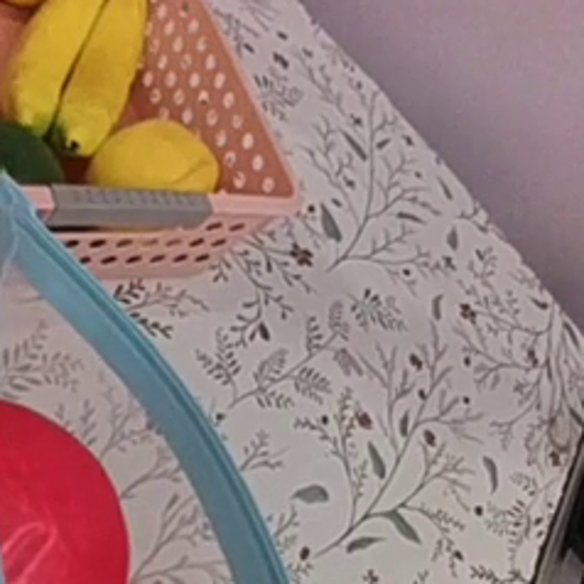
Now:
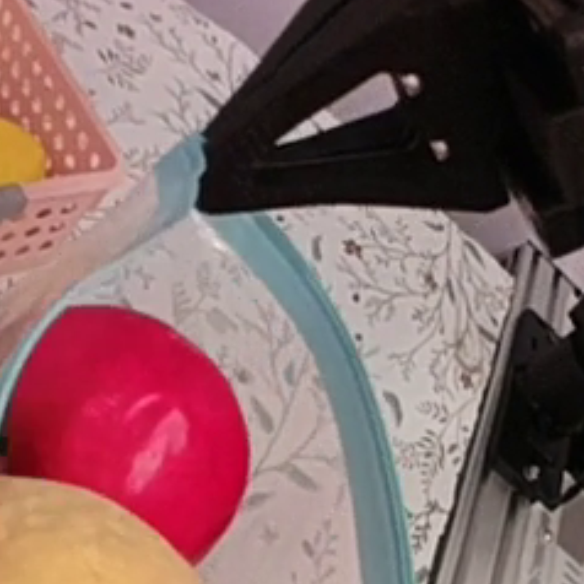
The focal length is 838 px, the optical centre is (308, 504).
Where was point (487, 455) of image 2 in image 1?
[567, 532]
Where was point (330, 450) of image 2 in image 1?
[432, 505]
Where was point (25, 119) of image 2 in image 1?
[198, 130]
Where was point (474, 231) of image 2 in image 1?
[574, 313]
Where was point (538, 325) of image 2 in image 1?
out of view
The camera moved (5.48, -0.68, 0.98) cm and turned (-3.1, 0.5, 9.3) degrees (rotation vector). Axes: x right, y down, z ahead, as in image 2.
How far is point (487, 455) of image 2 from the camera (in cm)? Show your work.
In image 1: (567, 532)
Lens distortion: too large to triangulate
Estimated depth ≈ 58.4 cm
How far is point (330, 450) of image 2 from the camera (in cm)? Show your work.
In image 1: (432, 505)
Lens distortion: small
Corrected for the turn = (432, 505) rotated by (3.1, -0.5, -9.3) degrees = (420, 440)
Shift in x = 420 - 330 = 90 px
Pixels from centre = 420 - 308 = 112 px
Depth = (focal length × move right - pixels from centre × move ahead) / shift = (838 × 5.48 - 112 × 0.98) / 90 = (4592.24 - 109.76) / 90 = 4482.48 / 90 = 49.8 cm
